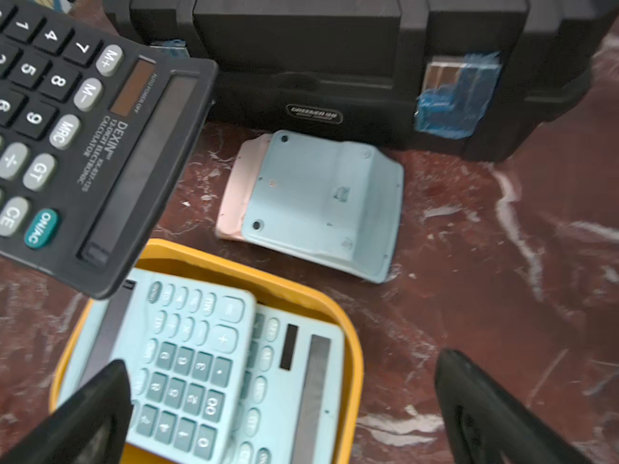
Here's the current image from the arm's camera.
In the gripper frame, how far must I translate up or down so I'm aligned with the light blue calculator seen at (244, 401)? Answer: down 17.3 cm
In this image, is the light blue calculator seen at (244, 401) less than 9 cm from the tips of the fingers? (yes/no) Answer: no
